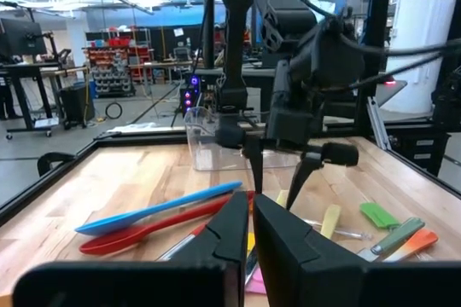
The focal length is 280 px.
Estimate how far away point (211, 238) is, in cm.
6.9
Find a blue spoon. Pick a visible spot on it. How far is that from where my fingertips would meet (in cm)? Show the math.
Where the fingertips would meet: at (249, 203), depth ≈ 11.0 cm
Blue spoon: at (118, 222), depth ≈ 37.5 cm
Forward = object depth − fingertip depth = 37.5 − 11.0 = 26.5 cm
Right of the fingertips ≈ -15.4 cm
Down from the fingertips ≈ 7.2 cm
Total distance = √(forward² + right² + down²) = √(26.5² + (-15.4)² + 7.2²) = 31.5 cm
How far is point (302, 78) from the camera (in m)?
0.33
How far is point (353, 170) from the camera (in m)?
0.54
